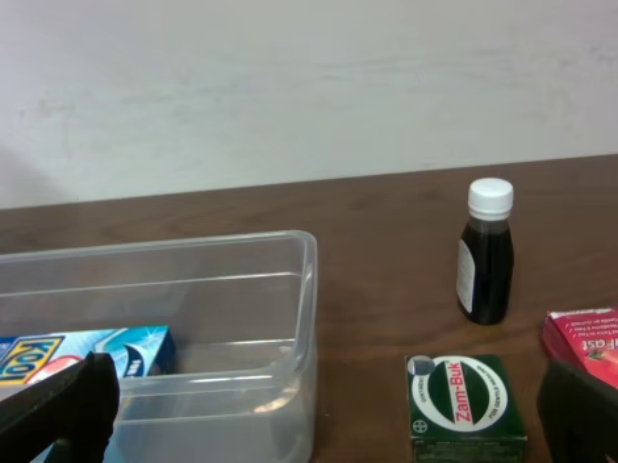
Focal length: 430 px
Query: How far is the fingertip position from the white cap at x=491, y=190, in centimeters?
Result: 23.3 centimeters
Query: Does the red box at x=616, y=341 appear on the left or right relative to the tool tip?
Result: Right
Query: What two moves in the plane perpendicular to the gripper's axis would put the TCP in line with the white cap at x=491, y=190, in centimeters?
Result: Right by 10.9 centimeters; down by 2.1 centimeters
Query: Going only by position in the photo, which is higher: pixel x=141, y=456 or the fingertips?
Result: The fingertips
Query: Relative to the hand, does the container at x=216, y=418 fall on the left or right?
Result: Left
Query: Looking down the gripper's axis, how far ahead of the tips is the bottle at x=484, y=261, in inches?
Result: 8.0 inches
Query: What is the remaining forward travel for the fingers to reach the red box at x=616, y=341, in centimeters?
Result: 14.5 centimeters
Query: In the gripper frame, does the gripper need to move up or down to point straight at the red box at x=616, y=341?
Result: Down
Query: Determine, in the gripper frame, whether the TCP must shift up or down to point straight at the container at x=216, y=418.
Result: Down
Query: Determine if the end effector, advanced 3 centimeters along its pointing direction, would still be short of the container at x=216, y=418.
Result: Yes
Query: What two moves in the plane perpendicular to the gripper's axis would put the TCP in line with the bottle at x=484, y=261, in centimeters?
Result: Right by 11.3 centimeters; down by 7.5 centimeters
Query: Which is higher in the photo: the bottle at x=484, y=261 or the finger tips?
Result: The bottle at x=484, y=261
